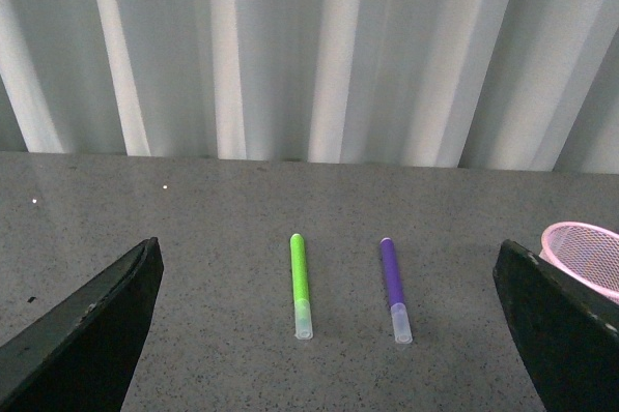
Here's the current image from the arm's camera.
Query: Looking down the gripper's axis, how far ahead of the tips is the purple pen seen at column 393, row 288?
Result: 23.7 centimetres ahead.
Query: Tell me the horizontal and vertical moves to align the end effector with the purple pen seen at column 393, row 288.
Result: Jog 10.4 centimetres right and 25.7 centimetres down.
